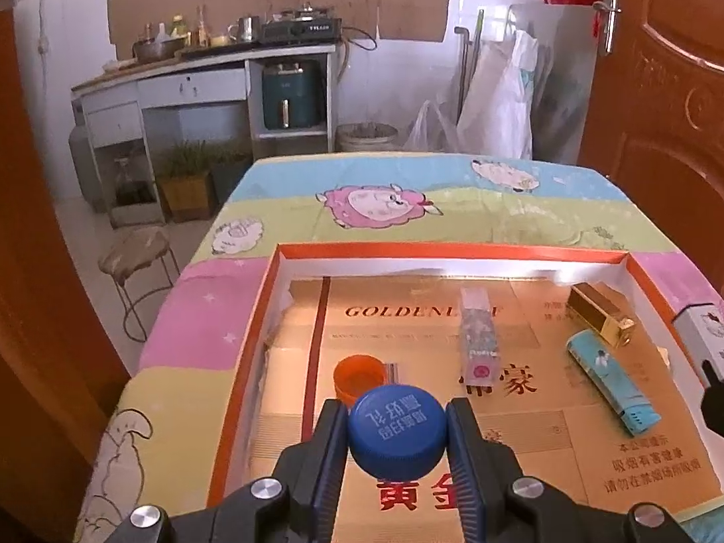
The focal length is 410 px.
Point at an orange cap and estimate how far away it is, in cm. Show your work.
Pixel: (356, 373)
Opposite edges: (335, 390), (379, 360)
Size in pixels = sqrt((379 - 335)**2 + (390 - 360)**2) = 53 px
True size ~ 3.0 cm
Depth = focal length * true size / size in pixels = 410 * 3.0 / 53 = 23.2 cm
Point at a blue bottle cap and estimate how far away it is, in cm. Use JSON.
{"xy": [396, 427], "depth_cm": 11.2}
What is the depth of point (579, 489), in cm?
18.7
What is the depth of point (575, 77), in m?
1.298
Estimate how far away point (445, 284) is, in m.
0.317
